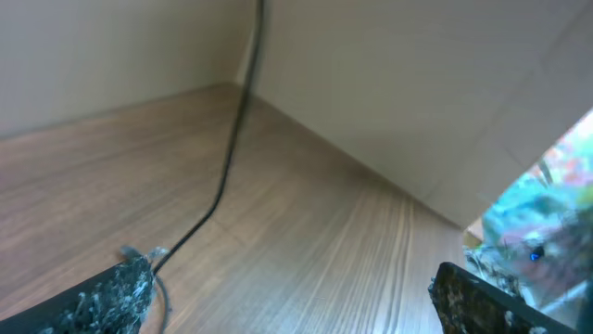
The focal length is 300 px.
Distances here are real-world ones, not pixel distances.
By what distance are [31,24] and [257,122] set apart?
1.565ft

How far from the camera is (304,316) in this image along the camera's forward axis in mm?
425

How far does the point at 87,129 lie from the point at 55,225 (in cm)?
21.4

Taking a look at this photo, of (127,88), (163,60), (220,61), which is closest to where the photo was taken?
(127,88)

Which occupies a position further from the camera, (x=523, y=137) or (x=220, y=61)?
(x=220, y=61)

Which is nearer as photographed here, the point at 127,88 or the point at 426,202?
the point at 127,88

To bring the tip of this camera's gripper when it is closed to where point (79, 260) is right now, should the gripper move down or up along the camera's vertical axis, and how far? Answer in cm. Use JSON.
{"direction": "down", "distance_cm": 7.7}

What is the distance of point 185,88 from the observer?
74.8cm

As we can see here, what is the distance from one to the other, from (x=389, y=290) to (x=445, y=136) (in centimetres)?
41.4

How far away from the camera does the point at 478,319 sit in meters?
0.075

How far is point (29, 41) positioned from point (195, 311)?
1.381 ft

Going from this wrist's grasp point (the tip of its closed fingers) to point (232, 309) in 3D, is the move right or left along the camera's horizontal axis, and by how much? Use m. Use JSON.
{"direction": "left", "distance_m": 0.084}

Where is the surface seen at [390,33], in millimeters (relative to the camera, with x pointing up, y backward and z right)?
(317, -707, 221)

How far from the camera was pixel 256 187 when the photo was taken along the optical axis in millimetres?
595

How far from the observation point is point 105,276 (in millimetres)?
75

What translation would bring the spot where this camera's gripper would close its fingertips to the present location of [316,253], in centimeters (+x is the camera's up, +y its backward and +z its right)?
(-11.7, -43.3, 3.5)

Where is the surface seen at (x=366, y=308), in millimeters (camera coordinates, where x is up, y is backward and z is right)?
(-226, -482, 112)

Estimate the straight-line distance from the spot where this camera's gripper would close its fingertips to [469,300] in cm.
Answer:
4.9

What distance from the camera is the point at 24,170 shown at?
1.366ft

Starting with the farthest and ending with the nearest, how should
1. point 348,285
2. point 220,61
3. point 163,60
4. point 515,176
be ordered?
1. point 220,61
2. point 515,176
3. point 163,60
4. point 348,285

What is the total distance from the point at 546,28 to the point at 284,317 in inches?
28.01

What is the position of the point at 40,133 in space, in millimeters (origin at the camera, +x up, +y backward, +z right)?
(56, -475, -410)

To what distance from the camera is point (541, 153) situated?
0.663 m

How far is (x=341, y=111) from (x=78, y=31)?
59.6 cm

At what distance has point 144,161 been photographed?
1.713ft

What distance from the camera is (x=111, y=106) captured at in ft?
1.916

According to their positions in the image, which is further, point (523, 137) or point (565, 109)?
point (523, 137)
